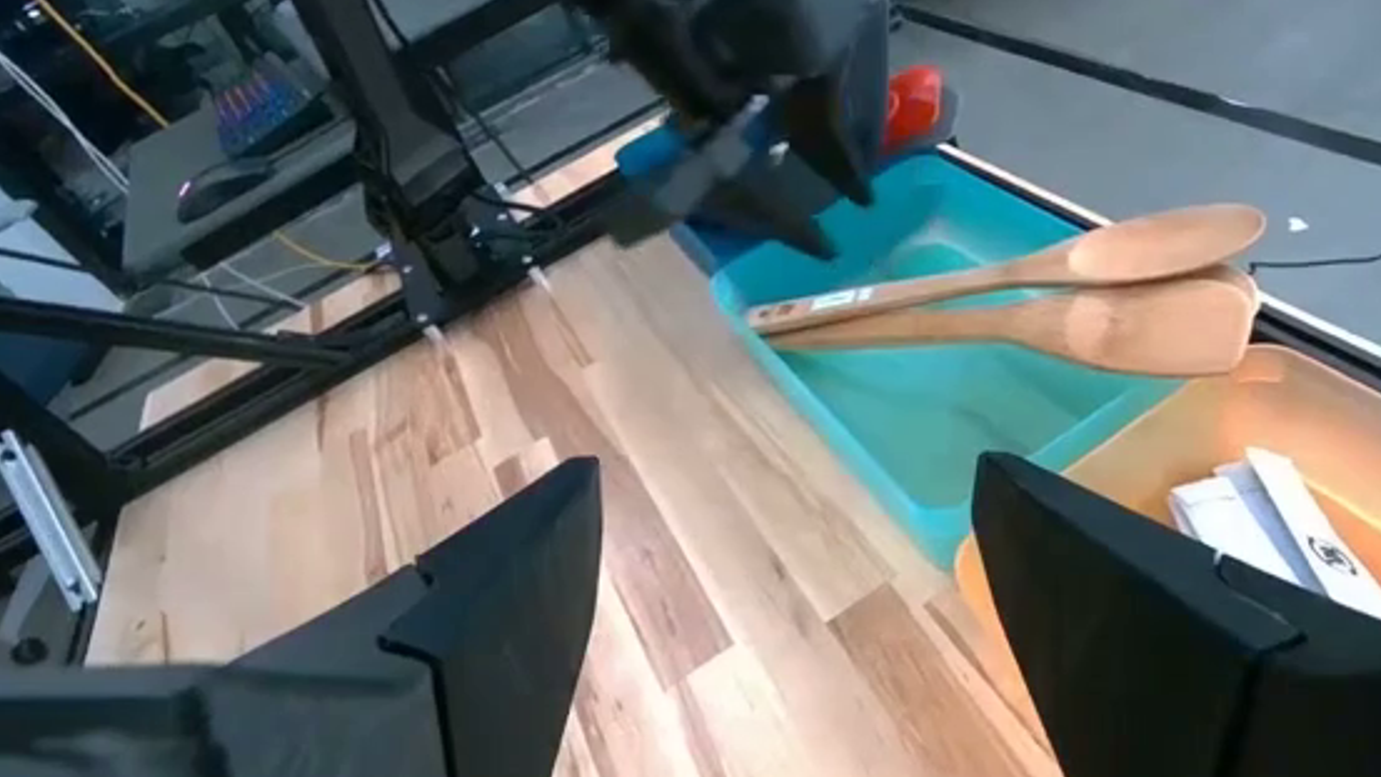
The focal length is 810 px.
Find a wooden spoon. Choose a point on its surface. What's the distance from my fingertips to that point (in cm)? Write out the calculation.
Where the fingertips would meet: at (804, 485), depth ≈ 10.9 cm
Wooden spoon: at (1154, 246), depth ≈ 39.3 cm
Ahead = object depth − fingertip depth = 39.3 − 10.9 = 28.4 cm
Right of the fingertips ≈ 19.9 cm
Down from the fingertips ≈ -6.8 cm
Distance = √(ahead² + right² + down²) = √(28.4² + 19.9² + (-6.8)²) = 35.3 cm
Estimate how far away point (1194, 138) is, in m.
1.843
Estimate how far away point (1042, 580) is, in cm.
8.8
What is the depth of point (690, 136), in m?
0.377
